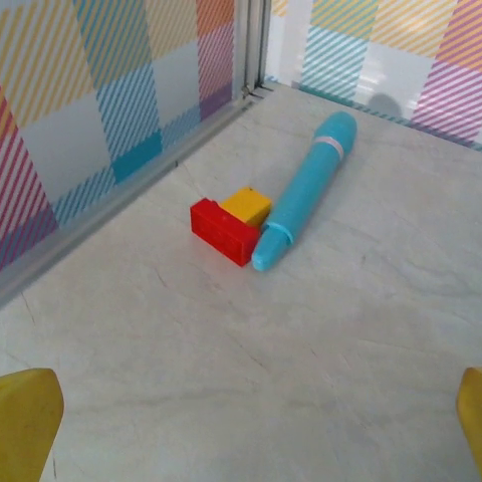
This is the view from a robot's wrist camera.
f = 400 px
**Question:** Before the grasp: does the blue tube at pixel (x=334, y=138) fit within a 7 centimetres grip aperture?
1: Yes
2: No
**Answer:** 1

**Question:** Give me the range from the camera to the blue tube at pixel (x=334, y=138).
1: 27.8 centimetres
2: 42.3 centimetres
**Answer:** 2

